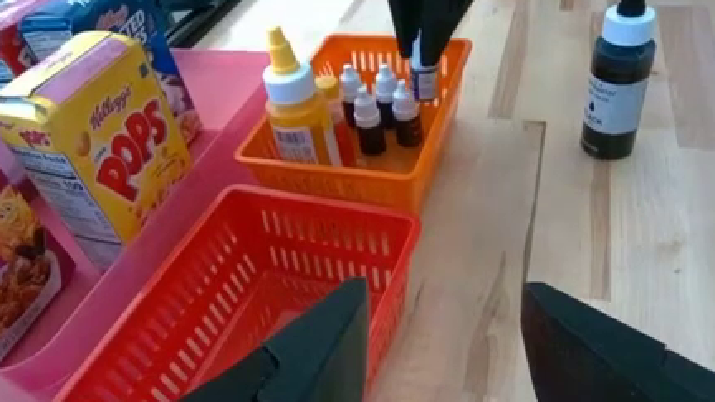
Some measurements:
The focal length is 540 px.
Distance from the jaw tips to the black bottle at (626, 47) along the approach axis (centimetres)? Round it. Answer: around 22 centimetres
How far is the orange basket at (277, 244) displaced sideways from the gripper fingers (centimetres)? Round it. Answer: 8 centimetres to the left
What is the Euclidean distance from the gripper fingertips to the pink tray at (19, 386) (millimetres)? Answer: around 199 millimetres
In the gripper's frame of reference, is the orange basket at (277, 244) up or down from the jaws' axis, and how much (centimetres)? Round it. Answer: 7 centimetres down
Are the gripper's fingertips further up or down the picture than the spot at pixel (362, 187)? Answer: down
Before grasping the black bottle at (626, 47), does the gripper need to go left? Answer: no
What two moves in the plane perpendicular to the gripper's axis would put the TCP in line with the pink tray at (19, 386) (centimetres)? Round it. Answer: 16 centimetres to the left / 8 centimetres down
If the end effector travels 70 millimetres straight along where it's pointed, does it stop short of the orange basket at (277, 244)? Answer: yes
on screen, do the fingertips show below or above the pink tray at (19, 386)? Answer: above
